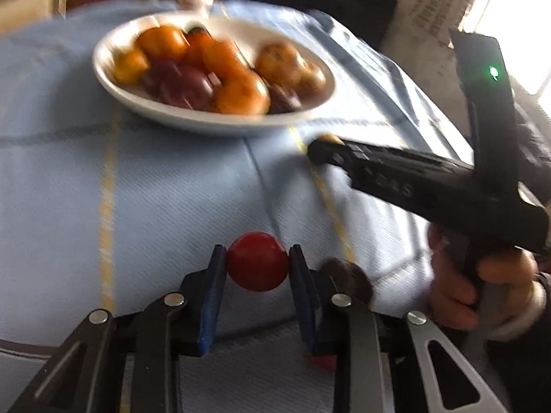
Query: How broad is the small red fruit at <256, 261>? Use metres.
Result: about 0.030 metres
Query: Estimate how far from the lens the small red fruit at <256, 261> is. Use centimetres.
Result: about 11.3 centimetres
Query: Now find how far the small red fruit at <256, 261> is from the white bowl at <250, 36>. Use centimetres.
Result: about 32.2 centimetres
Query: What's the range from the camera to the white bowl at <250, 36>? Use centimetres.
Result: about 31.2 centimetres
